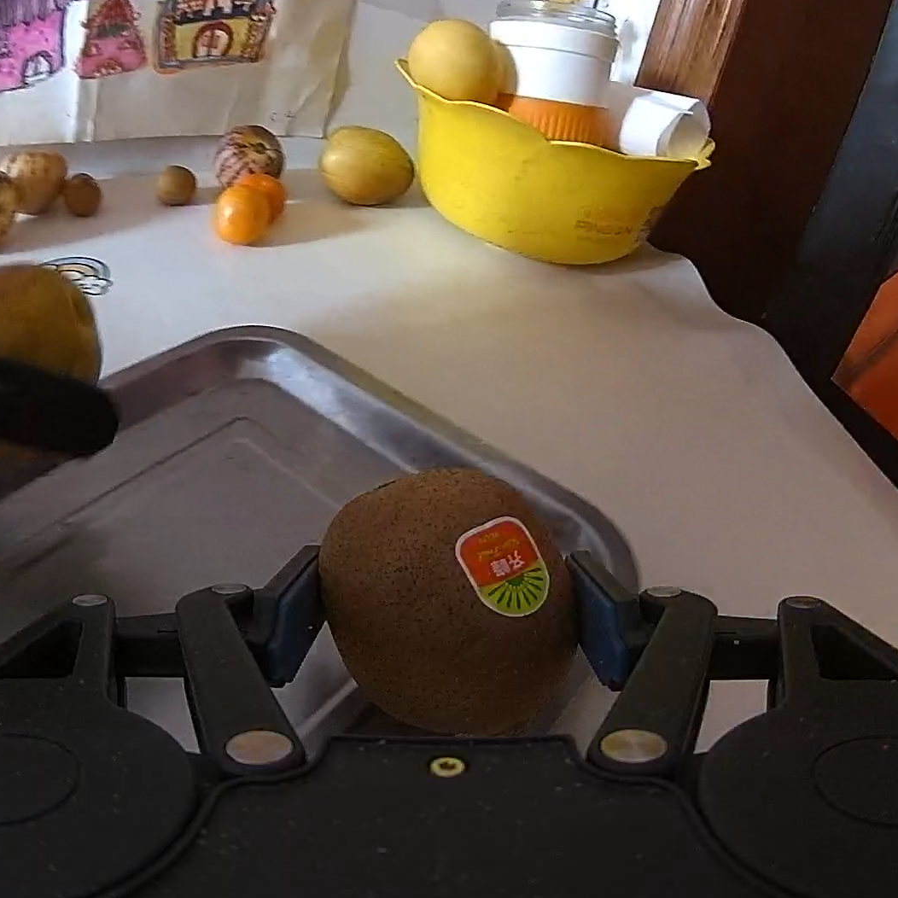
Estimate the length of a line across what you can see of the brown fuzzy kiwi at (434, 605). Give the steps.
Physical span: about 4.9 cm
Endpoints: (326, 618), (575, 590)
Apparent span = sqrt((575 - 326)^2 + (618 - 590)^2) = 251 px
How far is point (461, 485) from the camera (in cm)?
13.0
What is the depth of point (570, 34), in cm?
32.9
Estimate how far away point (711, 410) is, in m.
0.32
